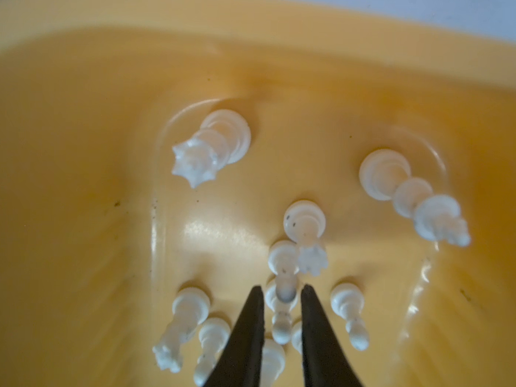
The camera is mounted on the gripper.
The tiny white plastic chessman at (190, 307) stays put; if you carried the pawn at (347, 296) there, would you move it right or left across the image?
Answer: Left.
To reach the yellow tray at (52, 241), which way would the white chessmen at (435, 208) need to slide across the image, right or left?
Answer: Left.
Seen from the camera, does the yellow tray at (52, 241) appear closer or farther than the pawn?
Answer: Closer.
The tiny white plastic chessman stays put; to reach it, must the yellow tray at (52, 241) move farther from the camera or closer to it?
Answer: Farther.
The white chessmen is the target. Does the tiny white plastic chessman need to go farther from the camera or closer to it to reach it? Answer with one word.
Answer: Closer.
